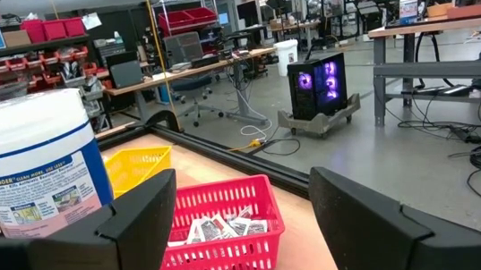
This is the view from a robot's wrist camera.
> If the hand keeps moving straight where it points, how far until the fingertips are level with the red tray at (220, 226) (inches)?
Still 7.9 in.
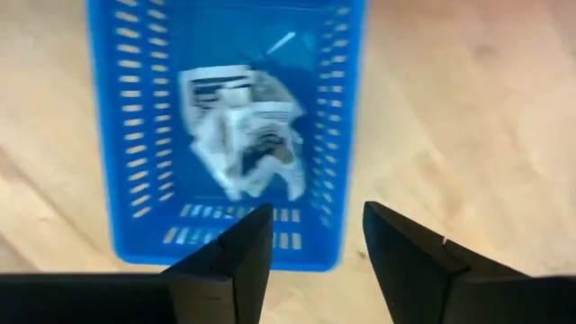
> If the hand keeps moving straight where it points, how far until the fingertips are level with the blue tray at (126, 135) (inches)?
Still 1.6 in.
